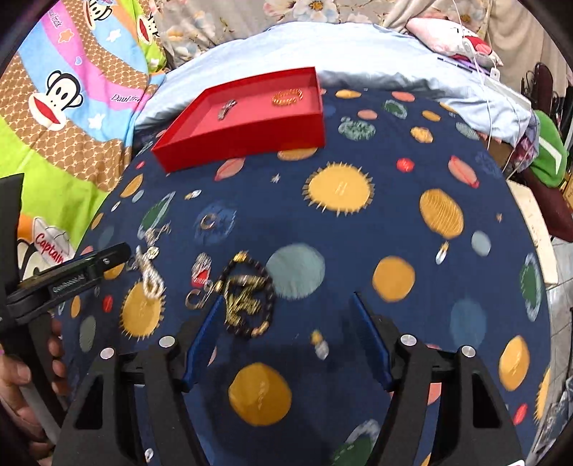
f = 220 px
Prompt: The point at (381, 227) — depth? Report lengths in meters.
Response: 0.184 m

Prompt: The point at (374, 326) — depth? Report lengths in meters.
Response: 0.082 m

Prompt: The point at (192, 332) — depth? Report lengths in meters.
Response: 0.080 m

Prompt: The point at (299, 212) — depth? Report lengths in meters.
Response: 0.209 m

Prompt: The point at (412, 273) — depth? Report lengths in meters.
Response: 0.156 m

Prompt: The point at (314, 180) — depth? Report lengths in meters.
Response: 0.227 m

